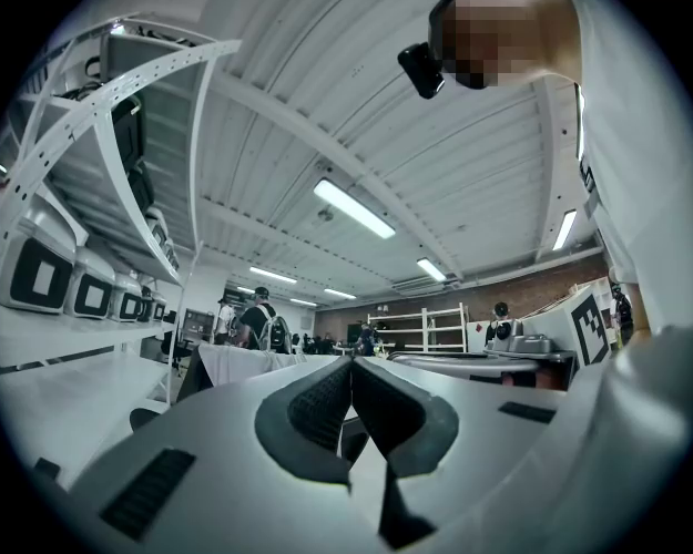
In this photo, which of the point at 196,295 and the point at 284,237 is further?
the point at 196,295

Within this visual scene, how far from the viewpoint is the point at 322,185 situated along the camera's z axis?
60.30 inches

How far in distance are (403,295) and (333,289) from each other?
222.0 cm

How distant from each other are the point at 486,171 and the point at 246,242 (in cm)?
429.2

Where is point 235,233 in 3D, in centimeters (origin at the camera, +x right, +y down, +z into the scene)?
(-229.2, -90.0, 304.1)

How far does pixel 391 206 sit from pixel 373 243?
118.8cm

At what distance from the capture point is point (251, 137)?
131.2cm

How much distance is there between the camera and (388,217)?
7.901ft

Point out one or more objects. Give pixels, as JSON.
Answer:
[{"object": "draped garment", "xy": [245, 360]}]

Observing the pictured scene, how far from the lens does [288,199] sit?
220.9 centimetres

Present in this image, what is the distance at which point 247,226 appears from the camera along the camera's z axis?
256.5 cm

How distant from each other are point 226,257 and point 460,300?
6.495 m

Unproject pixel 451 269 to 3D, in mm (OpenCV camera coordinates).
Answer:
(2391, -159, 3427)

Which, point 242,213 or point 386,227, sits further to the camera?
point 242,213

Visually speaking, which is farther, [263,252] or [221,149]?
[263,252]

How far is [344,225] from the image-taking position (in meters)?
2.695

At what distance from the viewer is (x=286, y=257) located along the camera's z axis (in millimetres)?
3897

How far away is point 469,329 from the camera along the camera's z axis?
3.257 meters
